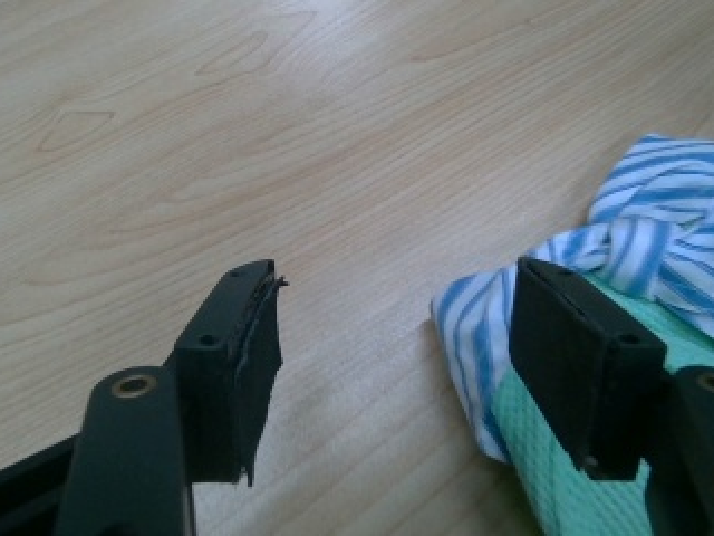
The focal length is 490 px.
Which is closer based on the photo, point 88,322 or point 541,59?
point 88,322

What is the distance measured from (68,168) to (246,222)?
7.3 cm

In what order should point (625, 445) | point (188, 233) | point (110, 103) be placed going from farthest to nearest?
point (110, 103)
point (188, 233)
point (625, 445)

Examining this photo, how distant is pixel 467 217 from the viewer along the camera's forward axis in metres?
0.174

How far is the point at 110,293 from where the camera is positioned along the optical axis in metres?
0.159

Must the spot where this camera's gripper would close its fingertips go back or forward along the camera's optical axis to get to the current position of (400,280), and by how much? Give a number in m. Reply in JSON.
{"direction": "forward", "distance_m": 0.050}

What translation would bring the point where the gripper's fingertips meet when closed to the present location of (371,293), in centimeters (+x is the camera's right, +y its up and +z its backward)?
(-0.2, -0.1, -4.7)

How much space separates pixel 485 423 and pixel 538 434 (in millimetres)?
17

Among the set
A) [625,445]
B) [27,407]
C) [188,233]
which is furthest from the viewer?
[188,233]

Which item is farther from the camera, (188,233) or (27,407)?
(188,233)

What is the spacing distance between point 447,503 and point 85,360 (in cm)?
11.7

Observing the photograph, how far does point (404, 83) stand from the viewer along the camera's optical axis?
20.0 cm

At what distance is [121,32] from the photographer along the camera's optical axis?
0.687 feet

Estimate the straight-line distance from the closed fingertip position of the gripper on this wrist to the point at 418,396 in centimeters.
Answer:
4.7

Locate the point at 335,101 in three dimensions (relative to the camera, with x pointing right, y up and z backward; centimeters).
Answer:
(-0.9, 6.7, -19.5)

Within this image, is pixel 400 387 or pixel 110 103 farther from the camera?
pixel 110 103

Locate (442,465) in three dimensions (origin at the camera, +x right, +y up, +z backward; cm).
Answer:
(2.5, -5.7, -13.9)

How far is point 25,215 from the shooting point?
170 millimetres

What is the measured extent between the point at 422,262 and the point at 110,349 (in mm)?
105

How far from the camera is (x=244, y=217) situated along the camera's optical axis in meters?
0.172

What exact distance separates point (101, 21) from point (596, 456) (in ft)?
0.809

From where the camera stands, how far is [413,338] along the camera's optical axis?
6.10 inches

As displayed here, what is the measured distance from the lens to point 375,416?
145 mm

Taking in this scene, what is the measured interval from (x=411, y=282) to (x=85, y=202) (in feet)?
0.396

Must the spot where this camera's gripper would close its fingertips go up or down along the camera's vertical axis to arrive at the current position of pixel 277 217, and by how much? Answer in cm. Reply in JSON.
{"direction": "up", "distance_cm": 2.5}

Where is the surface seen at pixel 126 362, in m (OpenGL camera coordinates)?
(-0.072, -0.030, -0.149)

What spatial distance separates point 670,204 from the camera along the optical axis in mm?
155
